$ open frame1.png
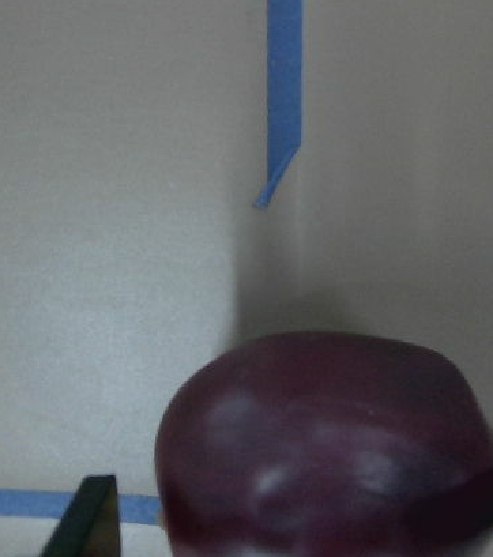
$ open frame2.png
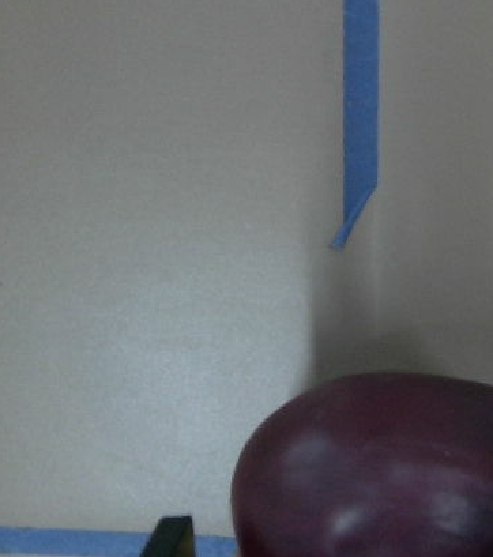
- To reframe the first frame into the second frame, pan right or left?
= left
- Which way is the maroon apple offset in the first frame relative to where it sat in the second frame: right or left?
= left
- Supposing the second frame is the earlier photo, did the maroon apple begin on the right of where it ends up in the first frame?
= yes
